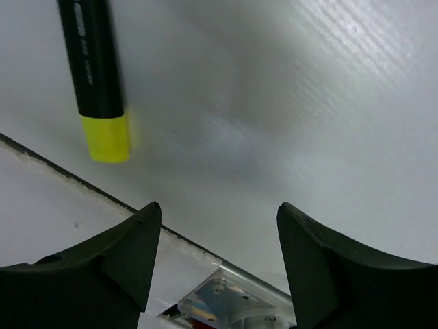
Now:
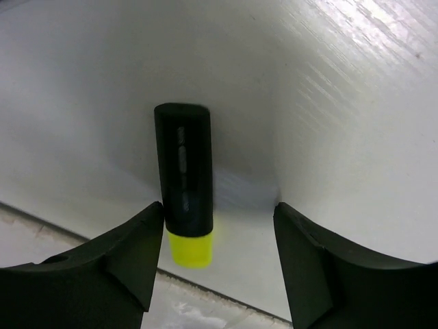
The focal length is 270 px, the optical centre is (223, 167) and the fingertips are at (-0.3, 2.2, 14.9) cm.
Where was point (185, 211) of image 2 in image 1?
[91, 84]
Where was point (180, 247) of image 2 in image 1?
[94, 134]
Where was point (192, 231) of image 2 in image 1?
[103, 113]
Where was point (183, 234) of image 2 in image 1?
[93, 116]
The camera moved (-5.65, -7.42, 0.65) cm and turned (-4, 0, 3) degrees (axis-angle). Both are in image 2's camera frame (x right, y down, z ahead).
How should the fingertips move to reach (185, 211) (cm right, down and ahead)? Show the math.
In image 1: (91, 84)
Lens distortion: small
With the camera's turn undone = (91, 84) rotated by (4, 0, -3) degrees = (83, 70)
Disparity in y = 70 − 211 = -141 px
Pixels from centre = 70 − 167 = -97 px
Depth = (focal length × move down − pixels from centre × move ahead) / disparity = (270 × (-7.42) − (-97) × 0.65) / (-141) = (-2003.4 − (-63.05)) / (-141) = -1940.35 / (-141) = 13.8 cm
Right of the camera = (x − centre x) × depth / focal length = (185 − 223) × 13.8 / 270 = -1.9 cm
Down from the camera = (y − centre y) × depth / focal length = (211 − 167) × 13.8 / 270 = 2.2 cm
From the fingertips = (right, down, depth) − fingertips = (-1.9, 2.2, 13.8) − (-0.3, 2.2, 14.9) = (-1.6, 0.0, -1.1) cm
Would closing now pinch that exact spot? yes
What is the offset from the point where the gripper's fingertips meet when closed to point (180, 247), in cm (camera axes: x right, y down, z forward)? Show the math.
In image 1: (94, 134)
Lens distortion: small
With the camera's turn undone = (94, 134) rotated by (4, 0, -3) degrees = (91, 122)
Disparity in y = 122 − 247 = -125 px
Pixels from centre = 122 − 167 = -45 px
Depth = (focal length × move down − pixels from centre × move ahead) / disparity = (270 × (-7.42) − (-45) × 0.65) / (-125) = (-2003.4 − (-29.25)) / (-125) = -1974.15 / (-125) = 15.8 cm
Right of the camera = (x − centre x) × depth / focal length = (180 − 223) × 15.8 / 270 = -2.5 cm
Down from the camera = (y − centre y) × depth / focal length = (247 − 167) × 15.8 / 270 = 4.7 cm
From the fingertips = (right, down, depth) − fingertips = (-2.5, 4.7, 15.8) − (-0.3, 2.2, 14.9) = (-2.2, 2.5, 0.9) cm
Would closing now pinch that exact spot? no
